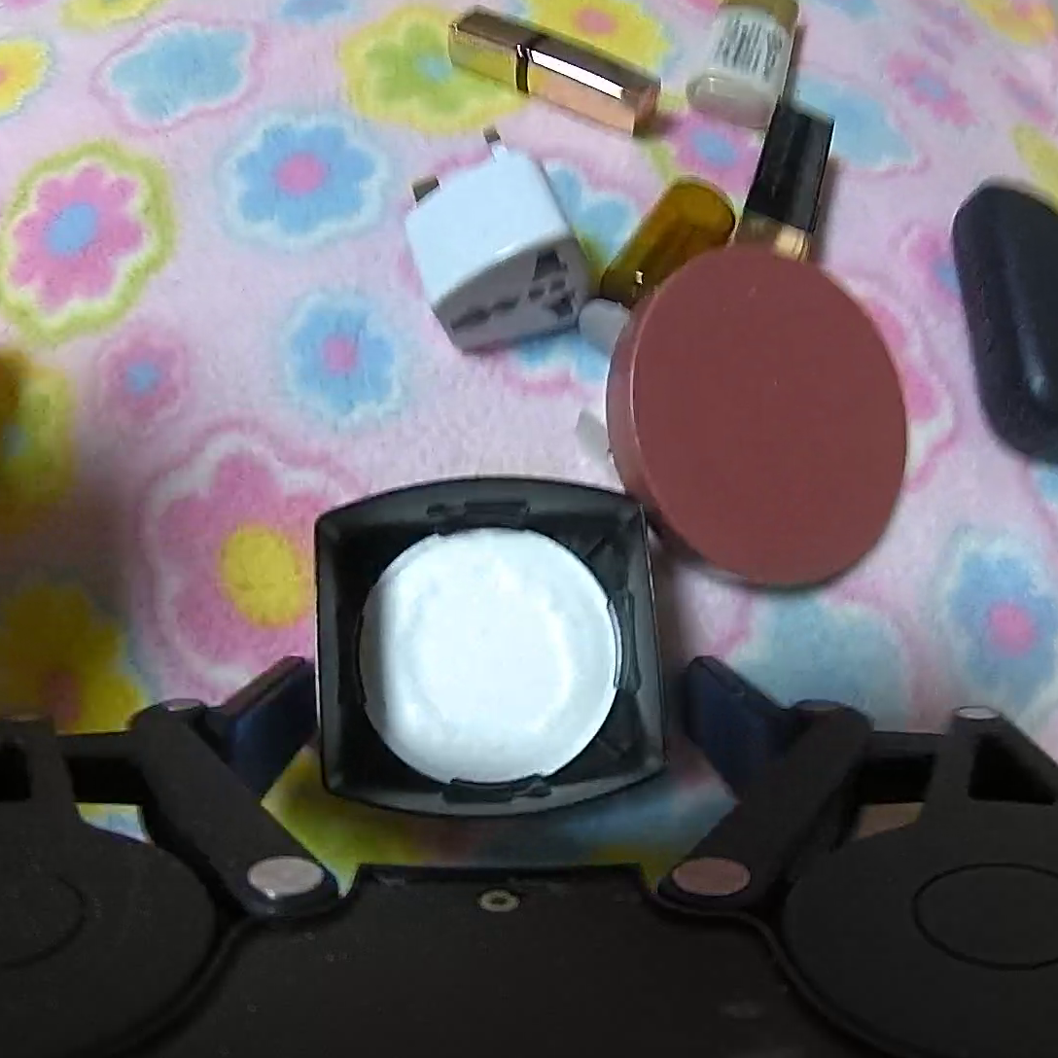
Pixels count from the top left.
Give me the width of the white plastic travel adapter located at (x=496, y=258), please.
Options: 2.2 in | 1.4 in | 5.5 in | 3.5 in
1.4 in
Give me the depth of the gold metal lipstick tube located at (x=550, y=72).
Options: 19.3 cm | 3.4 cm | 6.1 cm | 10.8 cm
19.3 cm
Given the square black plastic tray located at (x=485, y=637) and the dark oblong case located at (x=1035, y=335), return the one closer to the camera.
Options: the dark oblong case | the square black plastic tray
the square black plastic tray
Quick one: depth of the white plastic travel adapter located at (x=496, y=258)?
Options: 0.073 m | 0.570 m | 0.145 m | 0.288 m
0.145 m
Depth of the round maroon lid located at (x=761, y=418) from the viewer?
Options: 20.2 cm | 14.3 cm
14.3 cm
